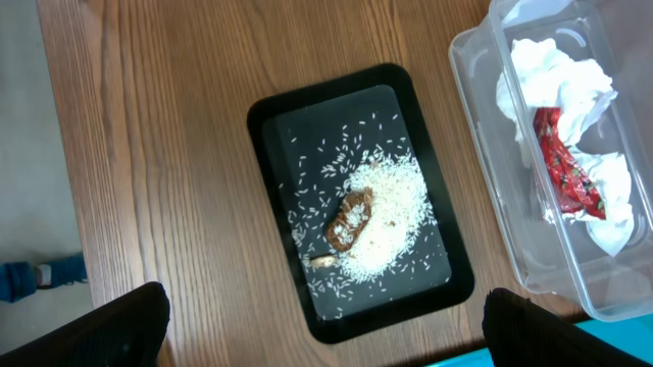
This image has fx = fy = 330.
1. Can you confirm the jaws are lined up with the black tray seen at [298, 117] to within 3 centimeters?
No.
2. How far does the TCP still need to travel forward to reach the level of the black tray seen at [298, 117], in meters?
That'd be 0.319 meters.
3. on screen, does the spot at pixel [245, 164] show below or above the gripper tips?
In the photo, the spot at pixel [245, 164] is above the gripper tips.
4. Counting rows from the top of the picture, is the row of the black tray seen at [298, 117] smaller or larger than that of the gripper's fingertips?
The row number is smaller for the black tray seen at [298, 117].
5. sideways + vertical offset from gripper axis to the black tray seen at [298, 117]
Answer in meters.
It's 0.035 meters left and 0.030 meters down.
